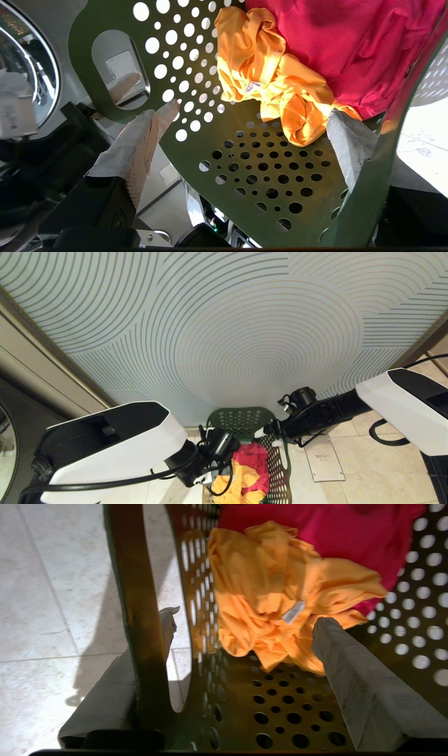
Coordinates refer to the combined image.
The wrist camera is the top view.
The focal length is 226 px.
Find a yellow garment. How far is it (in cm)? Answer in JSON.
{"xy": [265, 69], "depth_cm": 29.7}
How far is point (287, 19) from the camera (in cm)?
25.2
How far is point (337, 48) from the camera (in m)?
0.236
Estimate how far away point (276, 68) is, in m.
0.295
